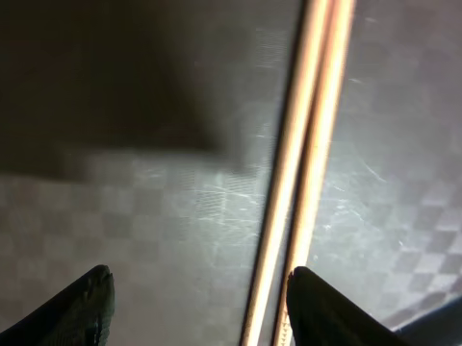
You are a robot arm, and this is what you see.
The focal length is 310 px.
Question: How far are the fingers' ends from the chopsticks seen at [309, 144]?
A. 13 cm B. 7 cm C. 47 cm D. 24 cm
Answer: B

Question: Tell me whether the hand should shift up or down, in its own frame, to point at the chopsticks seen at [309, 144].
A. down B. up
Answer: B

